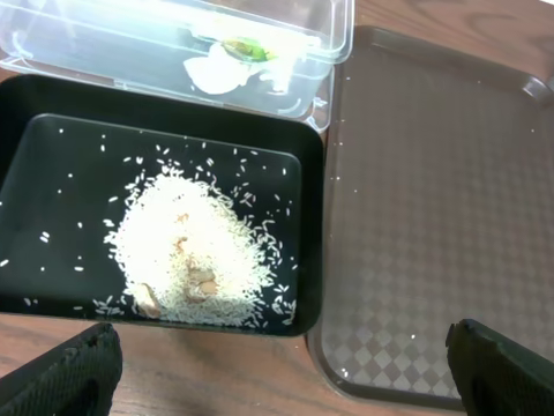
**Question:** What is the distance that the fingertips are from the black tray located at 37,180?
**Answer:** 0.300 meters.

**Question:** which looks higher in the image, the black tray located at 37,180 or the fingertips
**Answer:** The black tray located at 37,180.

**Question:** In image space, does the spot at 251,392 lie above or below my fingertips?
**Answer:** Below.

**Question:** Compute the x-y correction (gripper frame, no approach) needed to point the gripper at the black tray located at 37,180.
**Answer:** Left 0.203 meters and down 0.043 meters.

